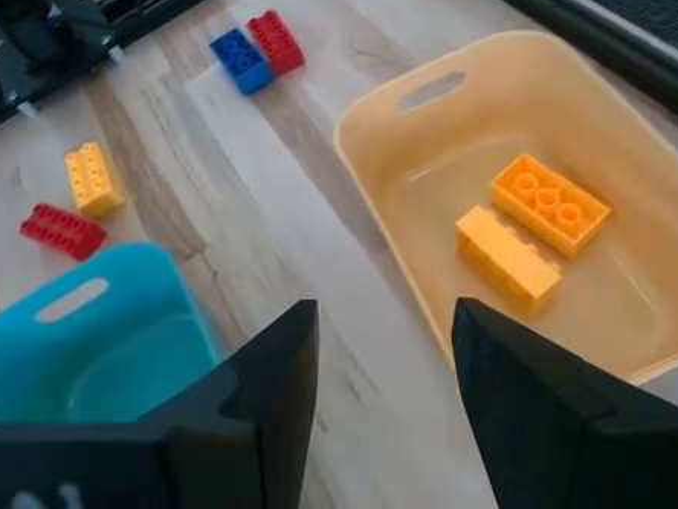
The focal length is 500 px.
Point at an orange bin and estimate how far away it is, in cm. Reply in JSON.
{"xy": [671, 285], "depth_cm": 26.6}
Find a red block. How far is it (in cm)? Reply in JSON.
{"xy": [60, 228], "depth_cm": 39.0}
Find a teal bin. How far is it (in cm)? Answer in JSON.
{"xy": [104, 343], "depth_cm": 32.9}
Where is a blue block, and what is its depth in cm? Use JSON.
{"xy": [243, 60], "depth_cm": 43.2}
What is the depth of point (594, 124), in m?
0.277
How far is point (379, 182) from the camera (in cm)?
33.7
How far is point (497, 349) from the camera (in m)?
0.080
